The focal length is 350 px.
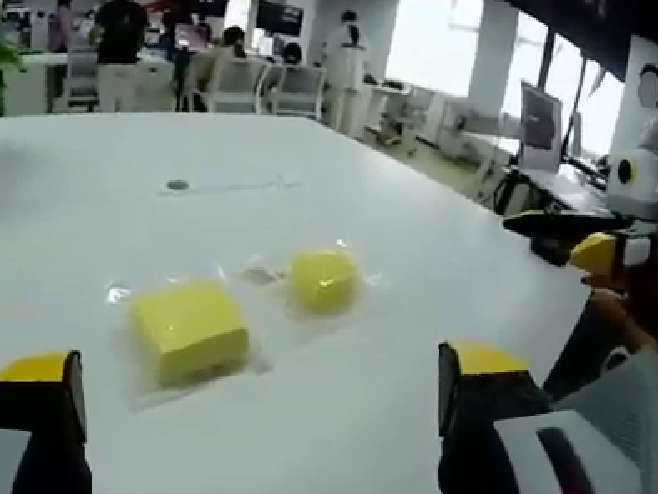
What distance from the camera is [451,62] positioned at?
467.3 cm

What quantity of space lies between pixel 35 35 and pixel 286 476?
5.940 m

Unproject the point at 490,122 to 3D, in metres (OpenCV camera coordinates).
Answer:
(2.319, -1.596, 4.371)

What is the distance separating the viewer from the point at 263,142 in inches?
36.13

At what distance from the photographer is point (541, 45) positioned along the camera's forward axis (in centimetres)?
364.1

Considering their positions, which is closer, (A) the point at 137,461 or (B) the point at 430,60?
(A) the point at 137,461

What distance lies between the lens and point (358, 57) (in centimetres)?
339.6

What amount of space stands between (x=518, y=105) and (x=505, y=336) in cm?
486.5

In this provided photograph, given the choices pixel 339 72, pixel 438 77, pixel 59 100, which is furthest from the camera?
pixel 438 77

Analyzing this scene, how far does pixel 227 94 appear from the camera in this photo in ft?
8.299

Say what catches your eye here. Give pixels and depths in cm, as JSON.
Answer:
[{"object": "square block", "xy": [187, 331], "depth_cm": 26.7}, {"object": "rounder block", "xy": [323, 279], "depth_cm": 38.9}, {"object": "white table", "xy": [54, 222], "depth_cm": 37.9}]

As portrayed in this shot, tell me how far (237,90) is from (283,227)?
244.9cm

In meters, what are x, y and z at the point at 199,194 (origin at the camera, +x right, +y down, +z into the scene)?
(-0.218, -0.087, 0.566)

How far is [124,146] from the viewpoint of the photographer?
26.67 inches

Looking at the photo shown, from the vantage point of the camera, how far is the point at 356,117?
4.149m

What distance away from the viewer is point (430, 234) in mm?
645

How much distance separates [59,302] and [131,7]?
277.2cm

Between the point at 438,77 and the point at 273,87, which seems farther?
the point at 438,77
